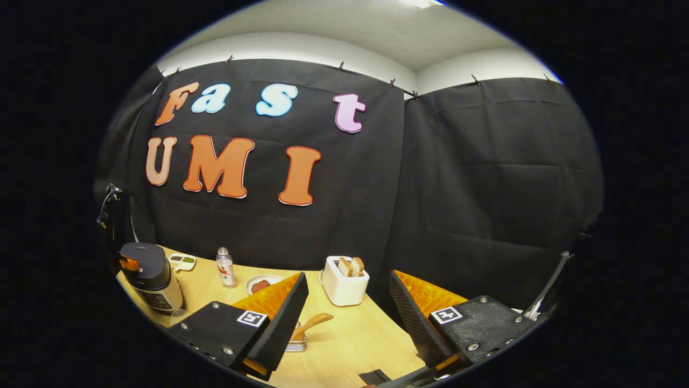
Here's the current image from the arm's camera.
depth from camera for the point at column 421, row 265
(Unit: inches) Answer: 28.0 in
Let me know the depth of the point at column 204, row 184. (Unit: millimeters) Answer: 592 mm
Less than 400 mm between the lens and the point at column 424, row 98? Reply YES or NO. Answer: NO
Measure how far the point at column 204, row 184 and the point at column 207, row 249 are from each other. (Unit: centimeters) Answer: 36.9 cm
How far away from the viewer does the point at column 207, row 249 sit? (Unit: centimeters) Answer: 62.1 cm
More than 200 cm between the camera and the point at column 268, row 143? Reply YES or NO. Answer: NO
